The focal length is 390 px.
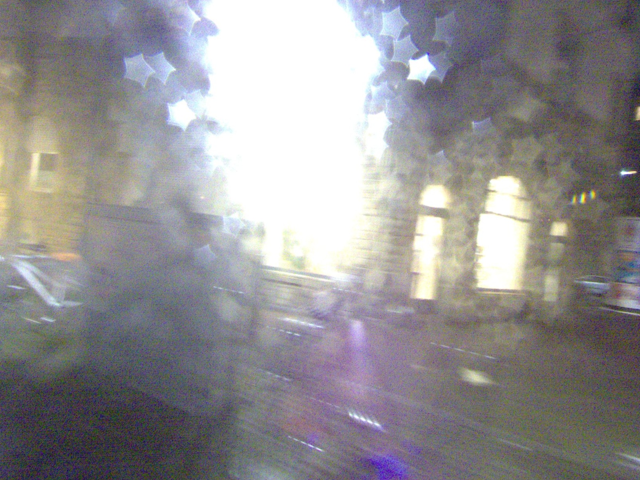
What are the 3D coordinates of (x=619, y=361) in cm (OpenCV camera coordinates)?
(509, 199, 656)

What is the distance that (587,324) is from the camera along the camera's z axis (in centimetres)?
1030

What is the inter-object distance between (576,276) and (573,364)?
701cm

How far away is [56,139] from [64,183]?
130cm

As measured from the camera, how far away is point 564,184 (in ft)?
35.0

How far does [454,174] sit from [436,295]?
2460mm

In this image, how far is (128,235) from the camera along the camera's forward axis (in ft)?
11.4

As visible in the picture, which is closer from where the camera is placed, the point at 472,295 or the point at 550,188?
the point at 472,295

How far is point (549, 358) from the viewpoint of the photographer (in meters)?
6.08

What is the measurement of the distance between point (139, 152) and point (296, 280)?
514cm

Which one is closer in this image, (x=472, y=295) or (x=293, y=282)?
(x=293, y=282)

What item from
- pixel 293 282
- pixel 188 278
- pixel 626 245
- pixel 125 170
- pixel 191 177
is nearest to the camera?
pixel 188 278

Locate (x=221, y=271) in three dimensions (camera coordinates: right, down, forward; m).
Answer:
(-0.75, 0.23, 3.03)

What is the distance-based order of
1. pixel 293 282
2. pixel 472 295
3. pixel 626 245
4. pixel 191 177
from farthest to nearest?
pixel 626 245 > pixel 191 177 > pixel 472 295 > pixel 293 282

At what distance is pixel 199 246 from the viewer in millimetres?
3122

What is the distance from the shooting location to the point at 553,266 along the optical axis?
10.4 meters

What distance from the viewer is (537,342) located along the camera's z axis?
732 cm

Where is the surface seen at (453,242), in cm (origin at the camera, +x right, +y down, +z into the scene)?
(283, 4, 830)

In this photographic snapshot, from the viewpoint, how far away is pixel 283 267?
365 inches

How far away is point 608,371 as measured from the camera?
582 cm

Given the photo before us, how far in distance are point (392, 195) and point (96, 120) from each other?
26.4 feet

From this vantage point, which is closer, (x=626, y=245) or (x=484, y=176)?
(x=484, y=176)

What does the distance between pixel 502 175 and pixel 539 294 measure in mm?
3599
